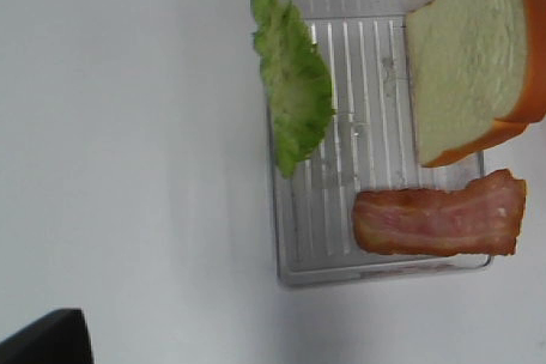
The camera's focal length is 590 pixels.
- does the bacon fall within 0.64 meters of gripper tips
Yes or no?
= yes
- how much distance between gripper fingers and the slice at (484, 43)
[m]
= 0.242
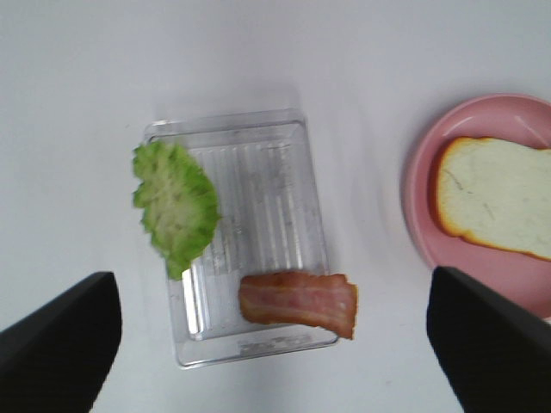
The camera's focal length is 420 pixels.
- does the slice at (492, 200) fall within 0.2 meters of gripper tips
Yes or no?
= no
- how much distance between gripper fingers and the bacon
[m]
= 0.271
